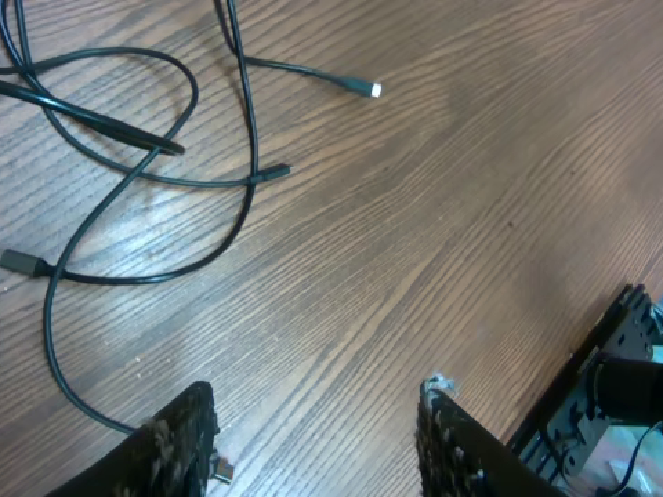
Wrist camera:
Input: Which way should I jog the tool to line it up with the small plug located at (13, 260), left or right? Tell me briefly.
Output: Left, no doubt.
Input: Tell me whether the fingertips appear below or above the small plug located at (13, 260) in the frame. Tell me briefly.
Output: The fingertips appear below the small plug located at (13, 260) in the frame.
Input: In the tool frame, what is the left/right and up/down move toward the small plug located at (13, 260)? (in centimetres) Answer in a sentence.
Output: You'd move 18.4cm left and 5.0cm down.
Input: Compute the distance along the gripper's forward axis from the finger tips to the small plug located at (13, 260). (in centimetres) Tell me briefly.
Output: Close to 16.3cm.
